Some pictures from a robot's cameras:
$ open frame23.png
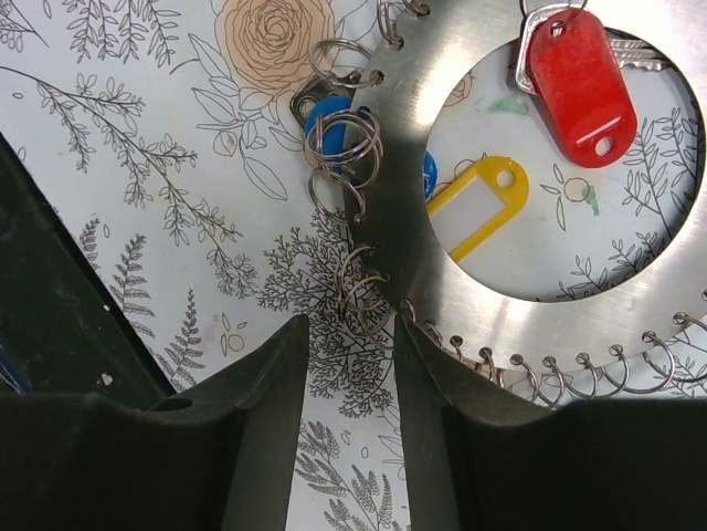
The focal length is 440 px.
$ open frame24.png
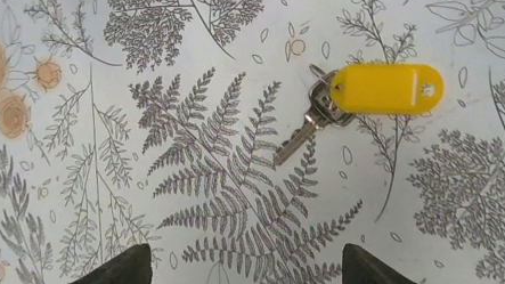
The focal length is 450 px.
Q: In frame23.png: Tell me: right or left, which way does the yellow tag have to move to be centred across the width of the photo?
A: Left
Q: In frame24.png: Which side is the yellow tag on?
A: Right
